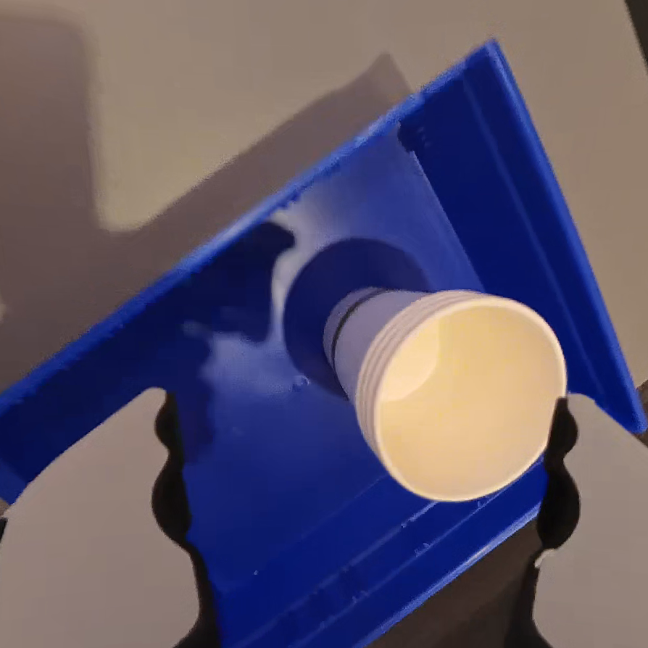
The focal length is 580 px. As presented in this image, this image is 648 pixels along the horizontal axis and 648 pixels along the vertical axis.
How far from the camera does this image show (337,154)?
0.787 feet

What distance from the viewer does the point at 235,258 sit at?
1.111ft

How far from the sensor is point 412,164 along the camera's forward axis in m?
0.35

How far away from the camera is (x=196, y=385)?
1.140ft

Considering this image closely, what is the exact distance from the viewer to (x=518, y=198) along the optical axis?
0.944ft

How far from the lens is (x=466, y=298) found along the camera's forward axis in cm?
23.2

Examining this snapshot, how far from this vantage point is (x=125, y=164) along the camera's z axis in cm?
32.0

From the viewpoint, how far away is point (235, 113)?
0.33 meters

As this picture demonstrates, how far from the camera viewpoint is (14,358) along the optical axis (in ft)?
1.06
